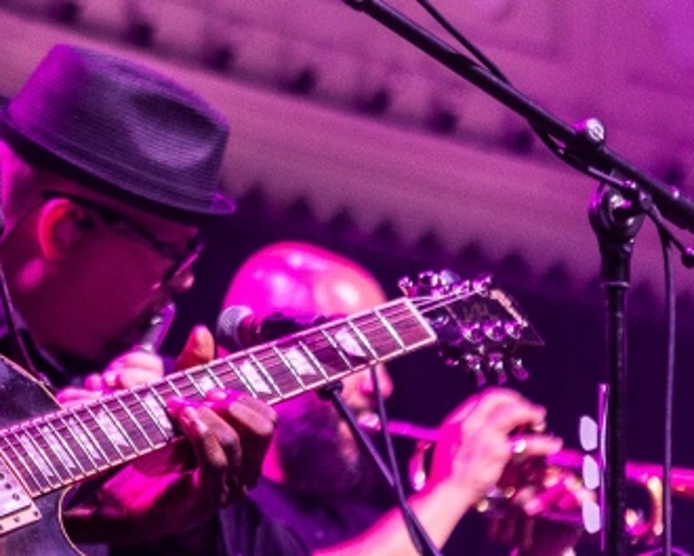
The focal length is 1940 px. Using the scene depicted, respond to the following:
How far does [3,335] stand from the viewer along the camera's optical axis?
3411 mm

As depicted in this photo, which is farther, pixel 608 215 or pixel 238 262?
pixel 238 262

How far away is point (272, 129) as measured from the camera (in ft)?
23.2

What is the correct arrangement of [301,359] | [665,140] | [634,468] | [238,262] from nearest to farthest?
1. [301,359]
2. [634,468]
3. [238,262]
4. [665,140]

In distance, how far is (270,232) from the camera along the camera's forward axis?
6.72m

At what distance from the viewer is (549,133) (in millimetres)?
2917

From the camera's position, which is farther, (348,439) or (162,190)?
(348,439)

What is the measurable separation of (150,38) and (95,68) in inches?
116

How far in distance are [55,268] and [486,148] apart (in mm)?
4201

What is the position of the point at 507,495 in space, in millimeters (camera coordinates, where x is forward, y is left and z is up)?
(4487, -363, -493)

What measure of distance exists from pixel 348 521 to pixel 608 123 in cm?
383

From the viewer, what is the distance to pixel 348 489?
4.56 m

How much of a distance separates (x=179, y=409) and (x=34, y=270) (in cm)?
92

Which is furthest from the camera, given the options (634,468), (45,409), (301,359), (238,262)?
(238,262)

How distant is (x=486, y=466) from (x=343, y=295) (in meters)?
0.60

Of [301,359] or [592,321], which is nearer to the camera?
[301,359]

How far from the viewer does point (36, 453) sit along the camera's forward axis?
2.66m

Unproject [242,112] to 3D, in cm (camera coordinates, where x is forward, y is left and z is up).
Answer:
(698, 37, 60)

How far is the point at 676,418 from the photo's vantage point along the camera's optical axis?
768 centimetres

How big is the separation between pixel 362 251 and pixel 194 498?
425 cm

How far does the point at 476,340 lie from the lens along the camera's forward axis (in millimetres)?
3425

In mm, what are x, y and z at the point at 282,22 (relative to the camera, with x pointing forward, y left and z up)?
(7273, 239, 961)

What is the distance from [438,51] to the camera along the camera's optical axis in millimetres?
2851
